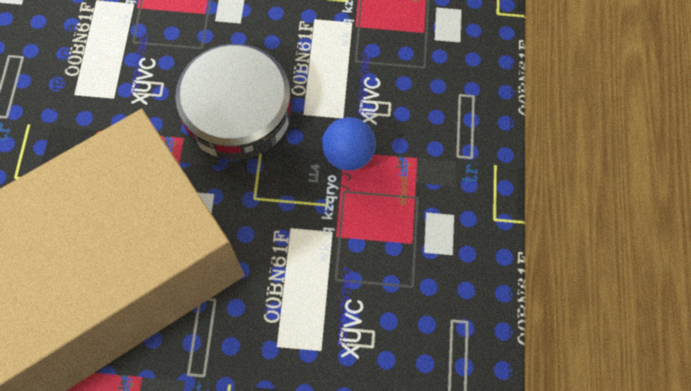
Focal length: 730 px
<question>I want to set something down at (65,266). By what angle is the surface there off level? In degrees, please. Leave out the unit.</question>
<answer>0</answer>
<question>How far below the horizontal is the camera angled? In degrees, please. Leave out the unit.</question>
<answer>70</answer>
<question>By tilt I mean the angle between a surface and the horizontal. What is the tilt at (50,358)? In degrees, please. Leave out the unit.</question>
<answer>89</answer>
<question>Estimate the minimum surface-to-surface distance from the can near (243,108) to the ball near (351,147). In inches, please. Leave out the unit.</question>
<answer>1.2</answer>
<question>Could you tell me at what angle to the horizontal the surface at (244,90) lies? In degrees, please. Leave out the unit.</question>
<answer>0</answer>
